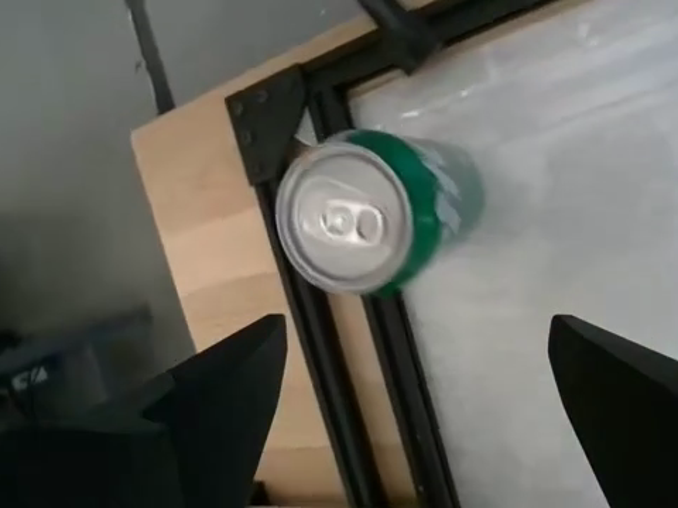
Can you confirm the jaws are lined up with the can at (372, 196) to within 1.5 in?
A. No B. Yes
B
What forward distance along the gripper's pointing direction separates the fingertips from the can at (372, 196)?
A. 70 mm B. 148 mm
A
